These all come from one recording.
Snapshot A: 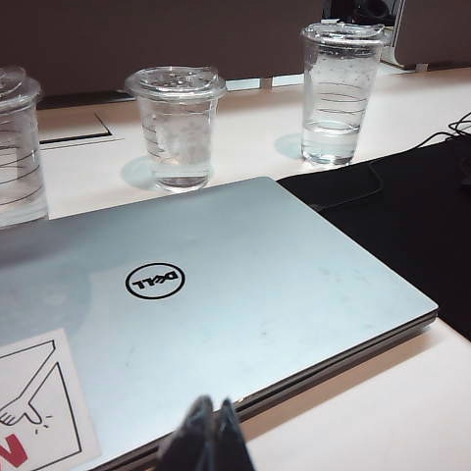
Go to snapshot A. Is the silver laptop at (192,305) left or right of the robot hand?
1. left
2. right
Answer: 1.
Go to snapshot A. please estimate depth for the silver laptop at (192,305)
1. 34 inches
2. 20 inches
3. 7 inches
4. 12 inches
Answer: 4.
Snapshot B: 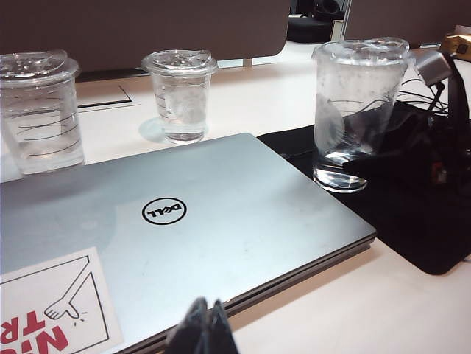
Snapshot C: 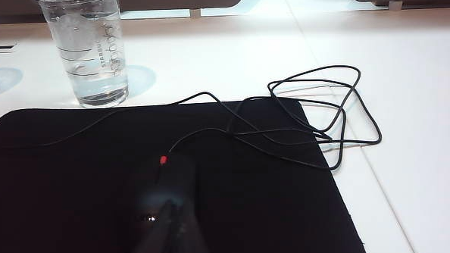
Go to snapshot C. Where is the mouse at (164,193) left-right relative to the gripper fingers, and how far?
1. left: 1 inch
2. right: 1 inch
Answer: 1.
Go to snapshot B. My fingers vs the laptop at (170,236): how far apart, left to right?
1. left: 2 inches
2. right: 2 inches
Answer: 1.
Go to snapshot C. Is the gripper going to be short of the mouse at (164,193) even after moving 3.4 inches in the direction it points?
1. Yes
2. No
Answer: 1.
